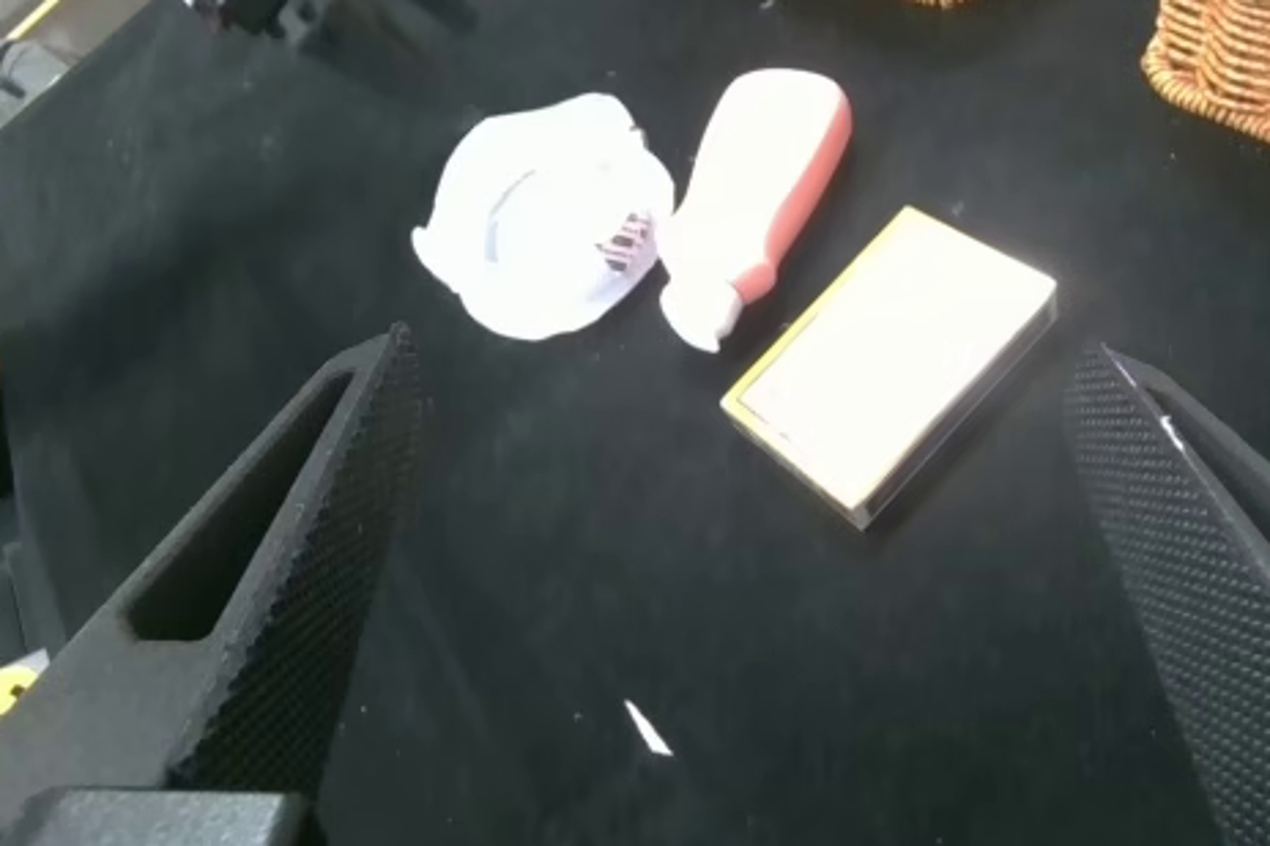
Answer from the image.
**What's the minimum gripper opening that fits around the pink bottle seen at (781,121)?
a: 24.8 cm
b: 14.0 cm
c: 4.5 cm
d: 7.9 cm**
c: 4.5 cm

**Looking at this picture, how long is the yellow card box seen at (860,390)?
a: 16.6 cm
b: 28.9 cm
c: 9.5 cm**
c: 9.5 cm

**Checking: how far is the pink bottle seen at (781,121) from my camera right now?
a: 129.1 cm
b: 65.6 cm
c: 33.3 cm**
c: 33.3 cm

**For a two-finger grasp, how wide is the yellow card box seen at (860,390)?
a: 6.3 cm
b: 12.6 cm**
a: 6.3 cm

